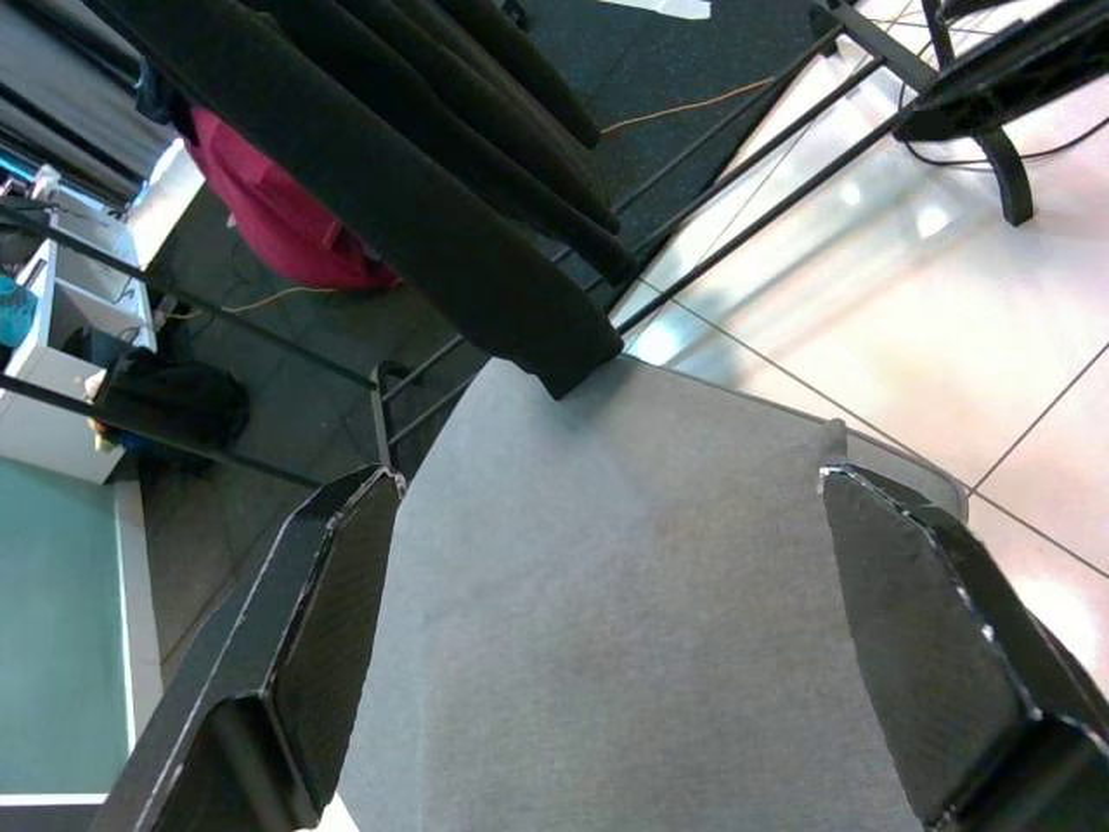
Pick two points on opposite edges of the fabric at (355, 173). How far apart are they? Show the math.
Actual size ≈ 7.3 cm
Opposite edges: (327, 206), (394, 129)
Size in the image = √((394 - 327)² + (206 - 129)²) = 102 px
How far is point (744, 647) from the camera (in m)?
0.434
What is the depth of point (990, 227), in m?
0.905
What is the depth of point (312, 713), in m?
0.076
